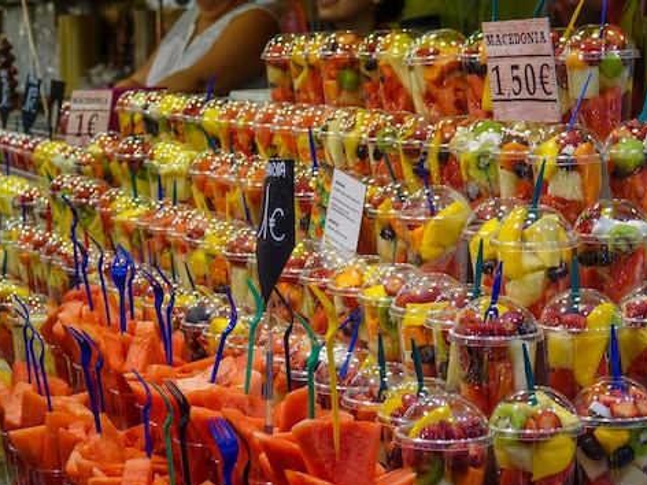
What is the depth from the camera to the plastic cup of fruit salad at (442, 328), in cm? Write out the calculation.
Opposite edges: (471, 284), (434, 376)
True size across the line of sight ≈ 11.7 cm
Apparent size = sqrt((471 - 434)^2 + (376 - 284)^2) = 99 px
Focal length ≈ 2120 px
Distance from the camera = focal length * true size / apparent size = 2120 * 11.7 / 99 = 250.5 cm
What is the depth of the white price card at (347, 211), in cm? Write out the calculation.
Opposite edges: (350, 175), (338, 250)
True size across the line of sight ≈ 10.2 cm
Apparent size = sqrt((350 - 338)^2 + (250 - 175)^2) = 76 px
Distance from the camera = focal length * true size / apparent size = 2120 * 10.2 / 76 = 284.5 cm
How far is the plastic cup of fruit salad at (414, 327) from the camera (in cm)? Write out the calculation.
Opposite edges: (435, 272), (408, 374)
True size across the line of sight ≈ 12.6 cm
Apparent size = sqrt((435 - 408)^2 + (374 - 272)^2) = 106 px
Distance from the camera = focal length * true size / apparent size = 2120 * 12.6 / 106 = 252.0 cm
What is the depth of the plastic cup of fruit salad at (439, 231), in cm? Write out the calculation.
Opposite edges: (434, 185), (434, 272)
True size across the line of sight ≈ 11.0 cm
Apparent size = 272 - 185 = 87 px
Distance from the camera = focal length * true size / apparent size = 2120 * 11.0 / 87 = 268.0 cm
